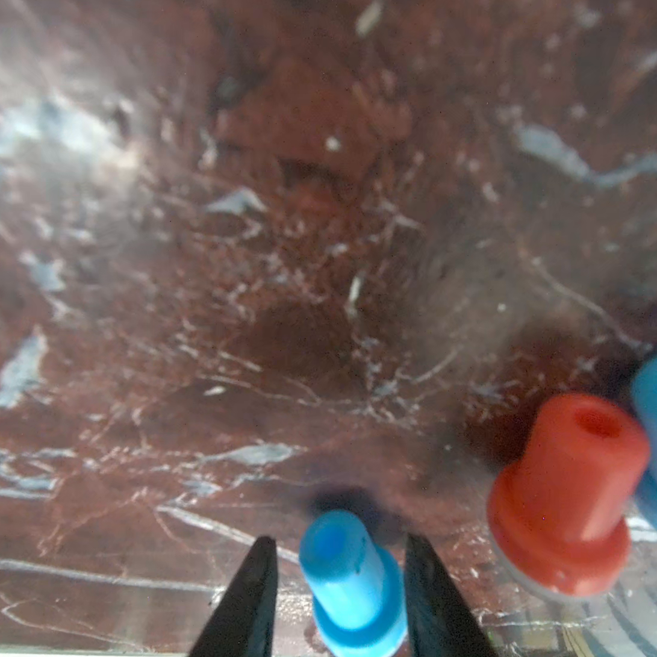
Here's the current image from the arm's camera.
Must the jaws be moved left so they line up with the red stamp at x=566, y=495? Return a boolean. False
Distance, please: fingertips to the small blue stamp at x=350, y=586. 0.6 cm.
